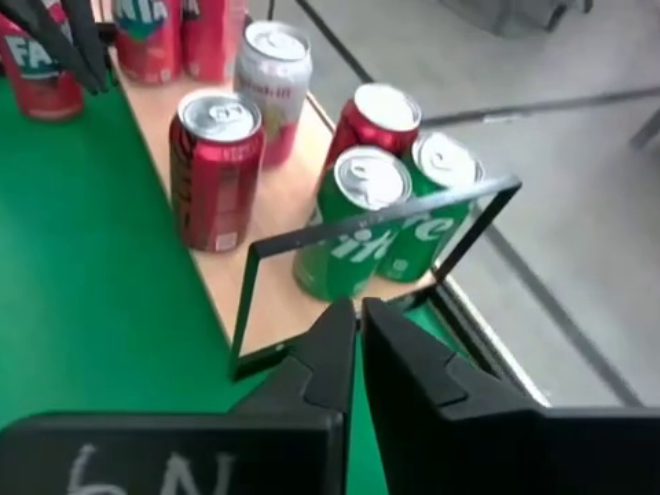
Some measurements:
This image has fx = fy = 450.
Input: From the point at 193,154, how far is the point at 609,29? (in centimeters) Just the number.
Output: 415.0
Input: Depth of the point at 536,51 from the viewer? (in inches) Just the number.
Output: 112.8
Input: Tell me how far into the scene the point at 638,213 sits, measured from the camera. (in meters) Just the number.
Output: 2.088
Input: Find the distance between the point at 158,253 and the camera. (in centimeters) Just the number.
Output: 40.6
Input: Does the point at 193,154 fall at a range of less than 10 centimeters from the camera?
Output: Nope.
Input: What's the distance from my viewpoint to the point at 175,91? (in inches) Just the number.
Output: 18.8
